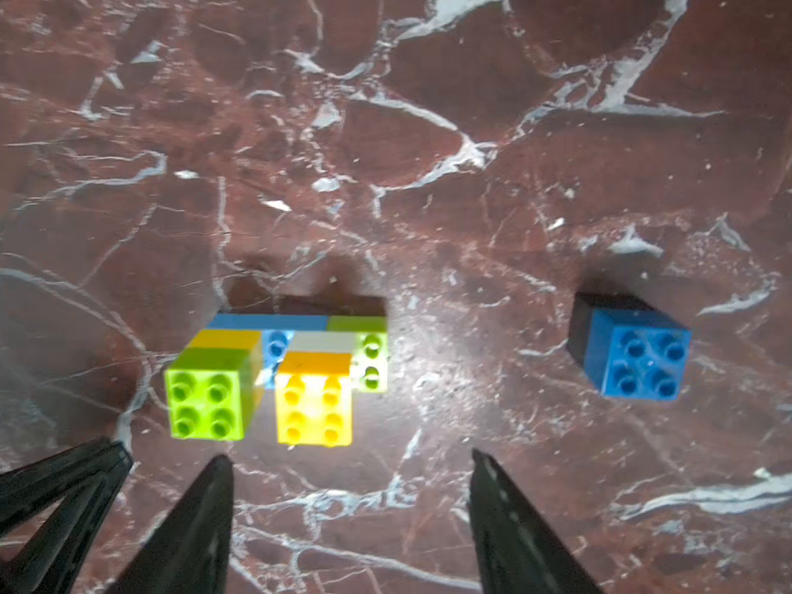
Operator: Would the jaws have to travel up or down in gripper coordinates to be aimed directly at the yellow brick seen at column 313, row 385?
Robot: Down
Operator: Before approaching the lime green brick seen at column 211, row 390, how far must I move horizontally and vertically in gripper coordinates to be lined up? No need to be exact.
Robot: 6 centimeters left, 4 centimeters down
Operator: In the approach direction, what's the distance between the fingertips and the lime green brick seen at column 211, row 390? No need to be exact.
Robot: 7 centimeters
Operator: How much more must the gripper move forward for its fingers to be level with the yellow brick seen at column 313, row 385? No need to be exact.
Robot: 7 centimeters
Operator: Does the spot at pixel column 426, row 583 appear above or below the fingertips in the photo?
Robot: Below
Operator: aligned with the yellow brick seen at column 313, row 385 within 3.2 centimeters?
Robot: No
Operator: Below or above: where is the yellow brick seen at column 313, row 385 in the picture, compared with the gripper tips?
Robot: Above
